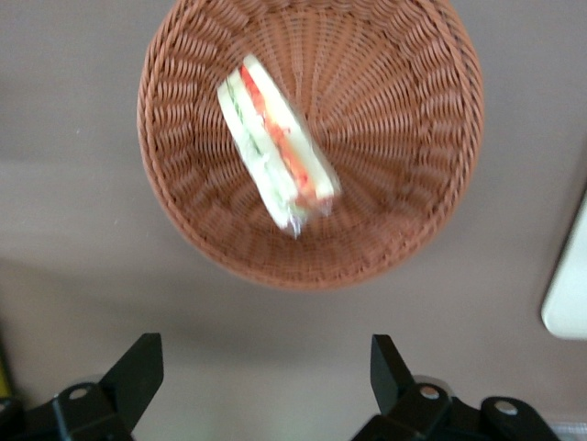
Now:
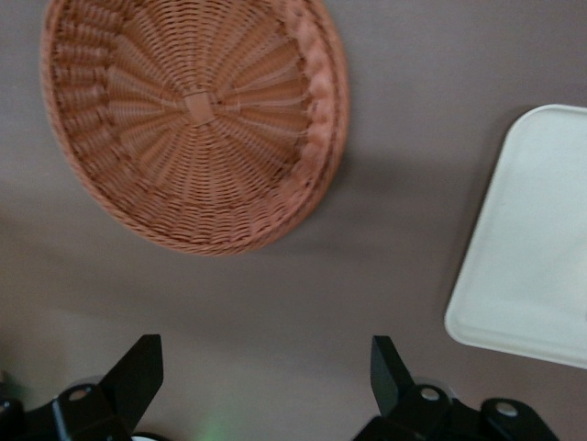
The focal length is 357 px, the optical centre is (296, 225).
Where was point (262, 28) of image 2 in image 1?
[377, 52]
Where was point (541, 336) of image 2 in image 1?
out of view
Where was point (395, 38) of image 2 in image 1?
[508, 55]
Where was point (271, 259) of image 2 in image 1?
[369, 283]
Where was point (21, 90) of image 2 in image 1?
[87, 132]
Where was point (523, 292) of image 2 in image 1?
out of view
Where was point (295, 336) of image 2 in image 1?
hidden
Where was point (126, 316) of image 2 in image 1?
[205, 360]
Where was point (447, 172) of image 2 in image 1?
[549, 181]
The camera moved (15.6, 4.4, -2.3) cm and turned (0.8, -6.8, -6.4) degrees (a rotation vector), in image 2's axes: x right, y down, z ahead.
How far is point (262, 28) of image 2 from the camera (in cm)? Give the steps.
In image 1: (377, 52)
Lens distortion: small
Corrected for the turn = (377, 52) rotated by (-0.8, 6.8, 6.4) degrees = (442, 64)
Parallax in x = 442 - 262 = 180 px
Pixels from centre = 442 - 296 = 146 px
Depth = (focal length * move right - pixels from centre * move ahead) / parallax = (357 * 15.6 - 146 * (-2.3)) / 180 = (5569.2 - (-335.8)) / 180 = 5905 / 180 = 32.8 cm
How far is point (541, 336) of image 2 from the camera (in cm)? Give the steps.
In image 1: out of view, so can't triangulate
Estimated depth: about 40.1 cm
